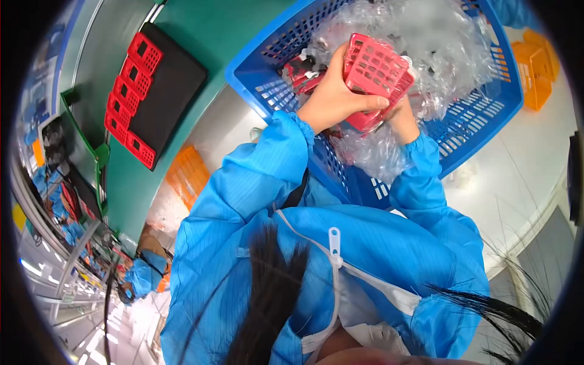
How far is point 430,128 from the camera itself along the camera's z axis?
1.550 feet

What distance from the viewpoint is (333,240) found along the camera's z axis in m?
0.154

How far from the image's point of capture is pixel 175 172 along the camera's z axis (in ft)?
3.417

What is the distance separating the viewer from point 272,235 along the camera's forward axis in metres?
0.173

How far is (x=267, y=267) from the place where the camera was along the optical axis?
158 mm

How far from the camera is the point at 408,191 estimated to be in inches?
11.24

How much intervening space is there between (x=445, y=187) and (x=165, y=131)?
1.375m

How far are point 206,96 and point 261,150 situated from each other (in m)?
0.264

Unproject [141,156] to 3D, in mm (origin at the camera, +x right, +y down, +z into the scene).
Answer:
(-443, -61, 390)

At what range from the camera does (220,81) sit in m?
0.347

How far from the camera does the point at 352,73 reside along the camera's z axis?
0.209 metres

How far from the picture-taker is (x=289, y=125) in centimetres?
22.8

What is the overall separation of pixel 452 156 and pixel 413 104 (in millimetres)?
218

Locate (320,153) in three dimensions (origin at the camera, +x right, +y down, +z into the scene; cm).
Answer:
(5.5, -5.9, 44.3)

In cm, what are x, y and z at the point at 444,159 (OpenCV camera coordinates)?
(36.8, -4.6, 36.3)
